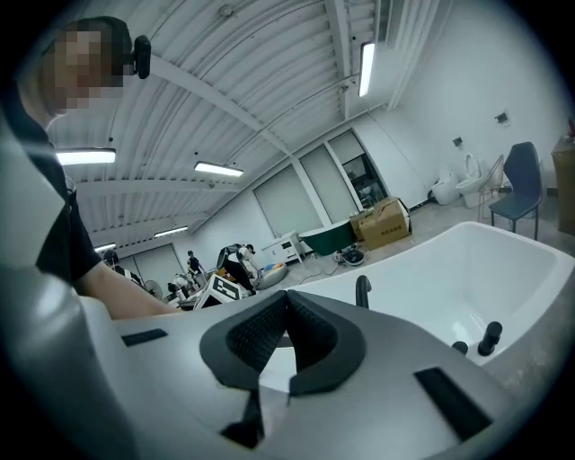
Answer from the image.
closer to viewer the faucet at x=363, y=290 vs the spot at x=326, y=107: faucet at x=363, y=290
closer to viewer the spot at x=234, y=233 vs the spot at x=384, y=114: spot at x=384, y=114
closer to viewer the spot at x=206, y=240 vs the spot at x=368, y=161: spot at x=368, y=161
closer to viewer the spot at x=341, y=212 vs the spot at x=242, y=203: spot at x=341, y=212
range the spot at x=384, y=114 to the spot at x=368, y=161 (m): 1.34
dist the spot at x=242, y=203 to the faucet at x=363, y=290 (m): 4.48
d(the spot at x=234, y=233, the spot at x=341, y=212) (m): 3.54
